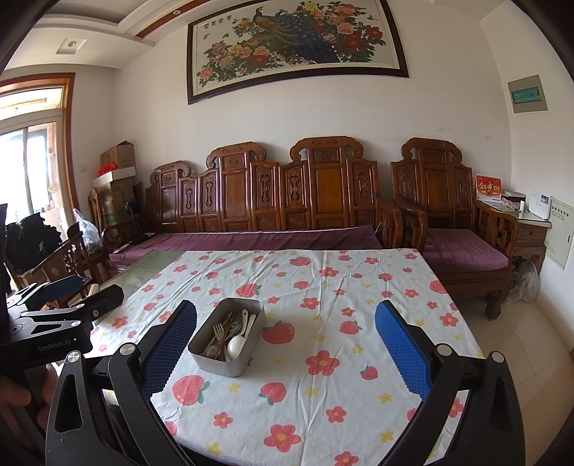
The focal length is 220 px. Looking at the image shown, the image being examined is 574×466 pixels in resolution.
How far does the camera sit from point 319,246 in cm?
124.2

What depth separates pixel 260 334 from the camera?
49.8cm

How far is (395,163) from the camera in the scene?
4.410ft

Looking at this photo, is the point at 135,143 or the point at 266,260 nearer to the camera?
the point at 266,260

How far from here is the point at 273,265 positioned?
0.842 metres

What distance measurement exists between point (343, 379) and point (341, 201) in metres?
1.268

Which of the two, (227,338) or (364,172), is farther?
(364,172)

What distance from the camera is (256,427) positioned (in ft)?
0.888

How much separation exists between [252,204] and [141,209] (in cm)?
127.0

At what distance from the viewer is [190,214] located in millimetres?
1771

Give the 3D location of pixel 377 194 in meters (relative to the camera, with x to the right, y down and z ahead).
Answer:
(0.624, -0.324, 1.397)

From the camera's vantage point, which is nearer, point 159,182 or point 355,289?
point 355,289

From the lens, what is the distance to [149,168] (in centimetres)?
184.8

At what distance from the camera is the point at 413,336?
80 mm

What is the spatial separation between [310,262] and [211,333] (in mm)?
463

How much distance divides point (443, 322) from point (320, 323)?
325mm

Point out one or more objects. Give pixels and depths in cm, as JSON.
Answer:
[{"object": "tin", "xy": [218, 364], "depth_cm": 36.4}, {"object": "white spoon", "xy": [236, 346], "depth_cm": 42.0}]

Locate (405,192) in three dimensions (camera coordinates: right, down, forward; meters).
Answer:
(0.835, -0.343, 1.351)
